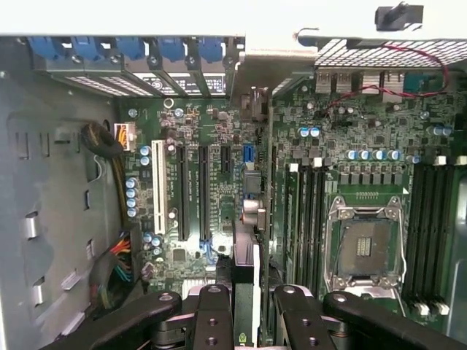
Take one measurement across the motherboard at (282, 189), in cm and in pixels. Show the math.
Actual size: about 31.6 cm
Edges: (126, 171), (451, 210)
Size in pixels = sqrt((451 - 126)^2 + (210 - 171)^2) = 327 px
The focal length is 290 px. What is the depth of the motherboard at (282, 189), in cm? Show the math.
Distance from the camera = focal length * actual size / size in pixels = 290 * 31.6 / 327 = 28.0 cm
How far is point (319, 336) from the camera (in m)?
0.077
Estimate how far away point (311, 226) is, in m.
0.277
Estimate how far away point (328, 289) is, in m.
0.288
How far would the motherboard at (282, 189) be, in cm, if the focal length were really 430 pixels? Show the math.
Distance from the camera = focal length * actual size / size in pixels = 430 * 31.6 / 327 = 41.6 cm
